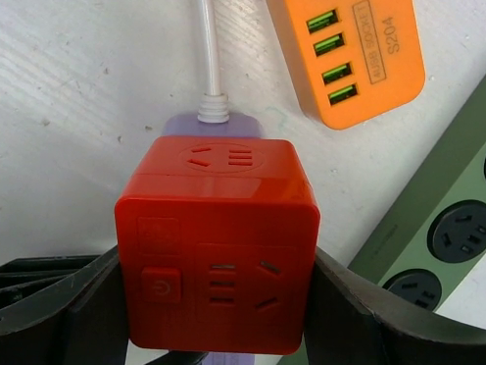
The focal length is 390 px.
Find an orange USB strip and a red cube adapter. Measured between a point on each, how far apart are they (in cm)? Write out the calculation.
Orange USB strip: pixel (350, 31), depth ≈ 15.4 cm
Red cube adapter: pixel (218, 247), depth ≈ 11.3 cm
Difference across the image ≈ 9.8 cm
Depth difference = 15.4 - 11.3 = 4.1 cm
Total distance = √(difference across the image² + depth difference²) = √(9.8² + 4.1²) = 10.6 cm
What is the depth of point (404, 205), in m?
0.215
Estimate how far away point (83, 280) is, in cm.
10.1
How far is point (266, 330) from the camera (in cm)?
12.5
